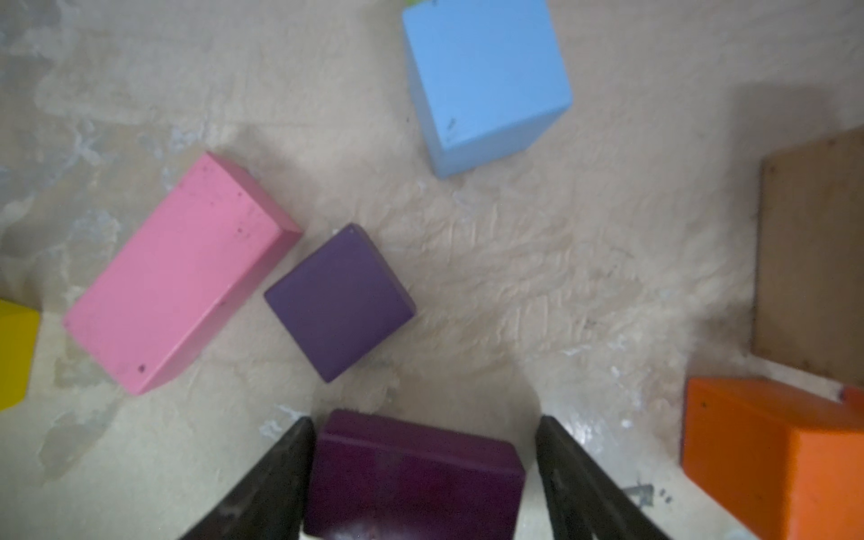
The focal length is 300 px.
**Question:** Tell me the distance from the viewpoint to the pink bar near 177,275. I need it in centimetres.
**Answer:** The z-distance from the camera to the pink bar near 177,275 is 8.3 cm.

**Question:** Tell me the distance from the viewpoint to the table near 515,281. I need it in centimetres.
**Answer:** The z-distance from the camera to the table near 515,281 is 9.8 cm.

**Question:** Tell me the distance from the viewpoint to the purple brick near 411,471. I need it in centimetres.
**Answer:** The z-distance from the camera to the purple brick near 411,471 is 8.3 cm.

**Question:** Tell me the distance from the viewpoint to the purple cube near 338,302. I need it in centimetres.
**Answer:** The z-distance from the camera to the purple cube near 338,302 is 8.4 cm.

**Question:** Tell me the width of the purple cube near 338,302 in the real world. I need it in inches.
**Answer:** The span of the purple cube near 338,302 from edge to edge is 1.3 in.

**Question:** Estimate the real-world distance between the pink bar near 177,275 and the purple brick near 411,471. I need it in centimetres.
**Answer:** Going straight from the pink bar near 177,275 to the purple brick near 411,471 covers 8.1 cm.

